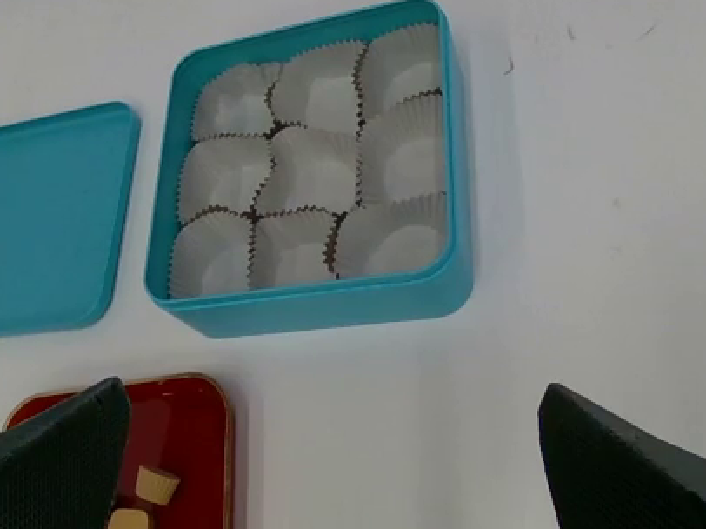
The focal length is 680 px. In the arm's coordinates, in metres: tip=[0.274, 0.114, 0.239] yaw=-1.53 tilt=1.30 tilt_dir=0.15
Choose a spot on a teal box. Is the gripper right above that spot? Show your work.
Teal box: pixel (432, 291)
Where the gripper would land: (492, 522)
Gap right in the picture: about -0.016 m
Gap up in the picture: about 0.114 m
Picture right, in the arm's axes = (cos(yaw), sin(yaw)) = (cos(-1.53), sin(-1.53)) = (0.041, -0.999)
Picture up, in the arm's axes = (-sin(yaw), cos(yaw)) = (0.999, 0.041)
Move = gap right * picture right + gap up * picture up = -0.016 * (0.041, -0.999) + 0.114 * (0.999, 0.041) = (0.113, 0.021) m
Goal = tip + move = (0.274, 0.114) + (0.113, 0.021) = (0.387, 0.135) m
Distance to move = sqrt(0.113^2 + 0.021^2) = 0.115 m
Lined up (within 0.02 m)? 0.115 >= 0.02, so no
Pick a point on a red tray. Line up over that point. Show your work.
Red tray: pixel (179, 434)
Where the gripper would land: (492, 522)
Gap right in the picture: about -0.184 m
Gap up in the picture: about 0.058 m
Picture right, in the arm's axes = (cos(yaw), sin(yaw)) = (cos(-1.53), sin(-1.53)) = (0.041, -0.999)
Picture up, in the arm's axes = (-sin(yaw), cos(yaw)) = (0.999, 0.041)
Move = gap right * picture right + gap up * picture up = -0.184 * (0.041, -0.999) + 0.058 * (0.999, 0.041) = (0.050, 0.186) m
Goal = tip + move = (0.274, 0.114) + (0.050, 0.186) = (0.324, 0.300) m
Distance to move = sqrt(0.050^2 + 0.186^2) = 0.193 m
Lined up already (within 0.02 m)? 0.193 >= 0.02, so no
